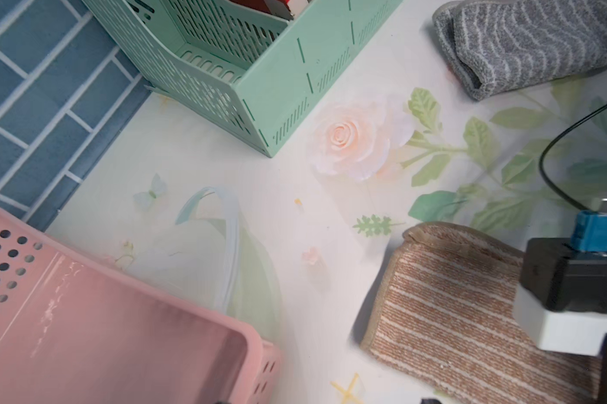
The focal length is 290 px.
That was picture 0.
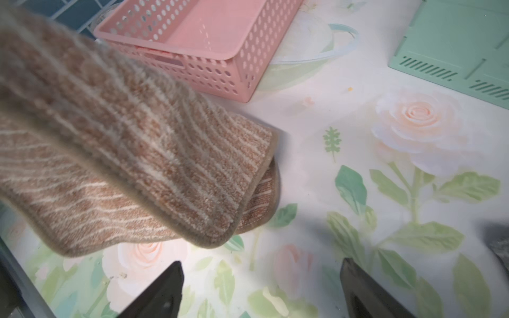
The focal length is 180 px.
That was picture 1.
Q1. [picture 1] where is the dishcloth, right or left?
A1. Left.

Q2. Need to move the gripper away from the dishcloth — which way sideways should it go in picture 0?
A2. Left.

